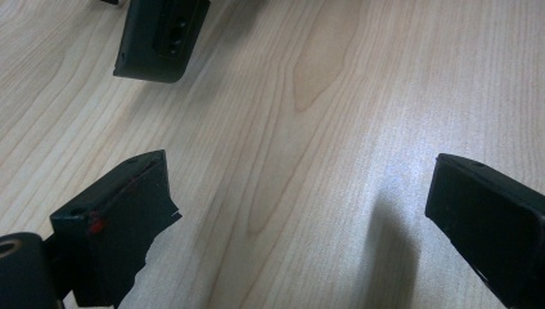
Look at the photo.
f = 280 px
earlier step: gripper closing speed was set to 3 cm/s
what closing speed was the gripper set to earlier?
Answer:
the gripper's closing speed was set to 3 cm/s.
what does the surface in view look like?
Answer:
it's a light surface with a wood grain pattern.
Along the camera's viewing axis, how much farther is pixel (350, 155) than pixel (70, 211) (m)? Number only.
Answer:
0.060
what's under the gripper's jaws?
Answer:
a wood-grain surface
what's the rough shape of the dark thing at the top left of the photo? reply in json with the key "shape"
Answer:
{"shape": "boxy"}
